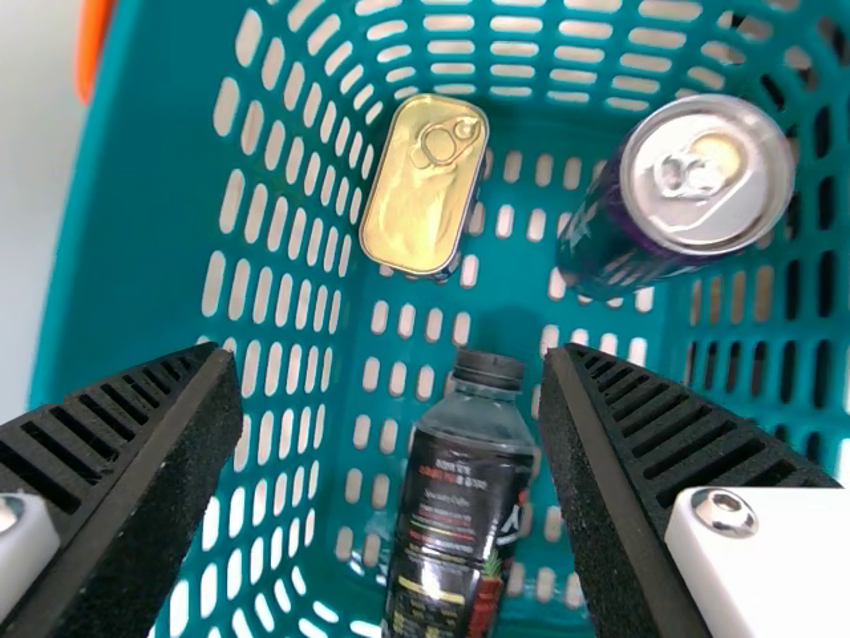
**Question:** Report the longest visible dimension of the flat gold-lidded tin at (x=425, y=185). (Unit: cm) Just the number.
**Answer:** 10.2

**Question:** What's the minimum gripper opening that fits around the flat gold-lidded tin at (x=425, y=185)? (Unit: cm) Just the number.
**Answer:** 5.6

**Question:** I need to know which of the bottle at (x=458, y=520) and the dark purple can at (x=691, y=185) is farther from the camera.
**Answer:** bottle

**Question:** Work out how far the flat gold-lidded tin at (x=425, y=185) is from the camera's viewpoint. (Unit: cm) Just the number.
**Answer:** 29.2

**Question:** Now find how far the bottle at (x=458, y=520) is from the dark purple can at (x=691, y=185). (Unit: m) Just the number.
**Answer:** 0.182

